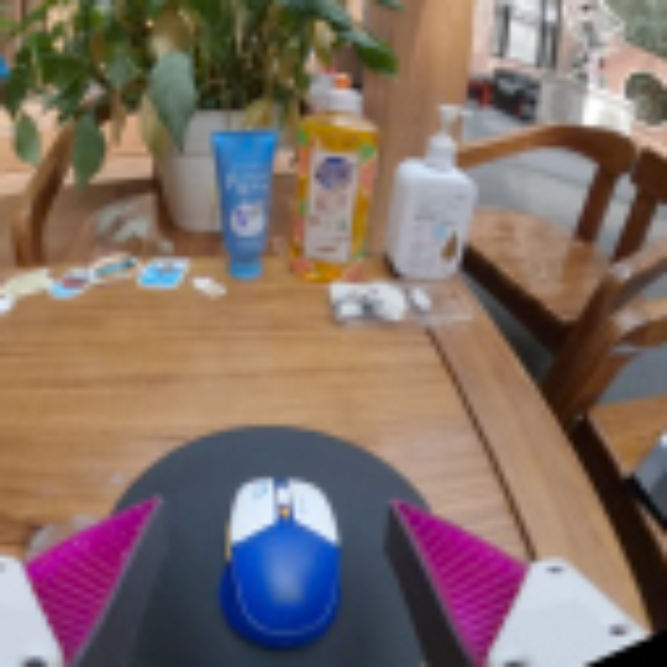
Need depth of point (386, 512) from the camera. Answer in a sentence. The depth is 28.0 cm.
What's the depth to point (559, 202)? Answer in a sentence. I'd estimate 278.6 cm.
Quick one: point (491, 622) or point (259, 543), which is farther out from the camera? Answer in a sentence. Point (259, 543) is the farther one.
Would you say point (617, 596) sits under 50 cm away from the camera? yes
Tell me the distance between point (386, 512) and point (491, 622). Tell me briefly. roughly 20.4 cm
